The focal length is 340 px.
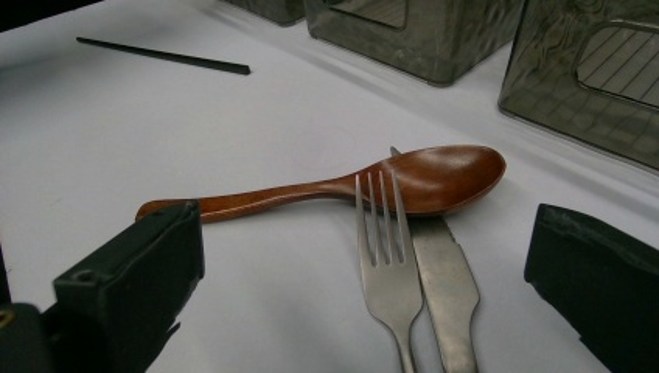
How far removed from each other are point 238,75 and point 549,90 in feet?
0.722

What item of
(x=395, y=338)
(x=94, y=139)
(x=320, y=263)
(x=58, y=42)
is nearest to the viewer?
(x=395, y=338)

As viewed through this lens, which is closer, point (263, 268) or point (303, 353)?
point (303, 353)

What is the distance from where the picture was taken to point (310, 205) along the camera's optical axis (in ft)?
0.573

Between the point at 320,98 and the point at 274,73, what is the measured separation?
5.8 cm

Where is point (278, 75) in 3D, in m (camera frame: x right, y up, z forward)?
(-0.040, 0.089, 0.269)

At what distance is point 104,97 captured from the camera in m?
0.284

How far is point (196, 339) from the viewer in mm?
136

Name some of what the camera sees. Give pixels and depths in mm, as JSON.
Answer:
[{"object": "table knife", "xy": [446, 286], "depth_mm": 136}, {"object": "fork", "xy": [387, 257], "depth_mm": 149}]

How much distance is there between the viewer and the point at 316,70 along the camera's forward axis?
266 millimetres

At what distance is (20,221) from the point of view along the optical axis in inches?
7.71

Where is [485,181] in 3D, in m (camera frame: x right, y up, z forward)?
(0.068, 0.002, 0.147)

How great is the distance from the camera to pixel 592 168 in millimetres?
166

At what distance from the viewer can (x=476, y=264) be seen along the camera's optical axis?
14.1cm

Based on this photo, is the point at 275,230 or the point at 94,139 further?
the point at 94,139

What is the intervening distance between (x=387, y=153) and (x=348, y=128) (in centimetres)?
3.4

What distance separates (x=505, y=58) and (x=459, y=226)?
0.157 metres

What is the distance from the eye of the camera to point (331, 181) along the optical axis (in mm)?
166
